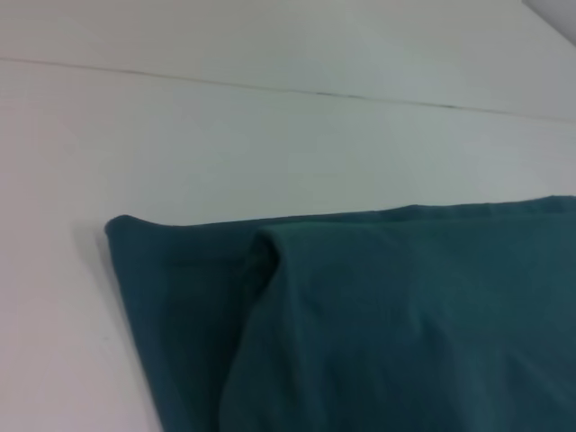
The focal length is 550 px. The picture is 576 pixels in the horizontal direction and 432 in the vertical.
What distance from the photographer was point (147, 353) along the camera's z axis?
21.1 cm

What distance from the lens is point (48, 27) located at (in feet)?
1.116

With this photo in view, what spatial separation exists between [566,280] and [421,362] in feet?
0.581

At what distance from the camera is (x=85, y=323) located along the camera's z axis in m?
0.212

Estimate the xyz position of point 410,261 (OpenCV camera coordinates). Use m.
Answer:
(0.067, 0.022, 0.285)

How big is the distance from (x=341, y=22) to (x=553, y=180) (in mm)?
244

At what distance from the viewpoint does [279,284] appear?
232mm

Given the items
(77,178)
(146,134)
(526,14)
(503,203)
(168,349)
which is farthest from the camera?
(526,14)

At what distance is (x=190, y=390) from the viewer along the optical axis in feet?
0.673

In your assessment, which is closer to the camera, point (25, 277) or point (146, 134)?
point (25, 277)

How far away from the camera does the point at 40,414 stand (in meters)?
0.183

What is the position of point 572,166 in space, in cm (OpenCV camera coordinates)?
(26.9, -5.0, 51.3)

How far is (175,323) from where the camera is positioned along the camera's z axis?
223 mm

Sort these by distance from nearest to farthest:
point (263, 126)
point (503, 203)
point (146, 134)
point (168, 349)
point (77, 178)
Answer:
point (168, 349), point (77, 178), point (146, 134), point (263, 126), point (503, 203)

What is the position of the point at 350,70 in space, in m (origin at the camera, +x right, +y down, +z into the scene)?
(0.058, -0.127, 0.468)

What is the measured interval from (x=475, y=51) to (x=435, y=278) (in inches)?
17.37

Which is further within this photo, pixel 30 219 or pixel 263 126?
pixel 263 126

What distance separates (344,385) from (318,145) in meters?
0.188

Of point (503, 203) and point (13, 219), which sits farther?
point (503, 203)

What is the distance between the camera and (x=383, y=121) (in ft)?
1.398

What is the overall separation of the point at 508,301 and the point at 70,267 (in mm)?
235

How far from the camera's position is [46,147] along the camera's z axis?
0.269 m

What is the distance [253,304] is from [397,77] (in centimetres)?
33.1
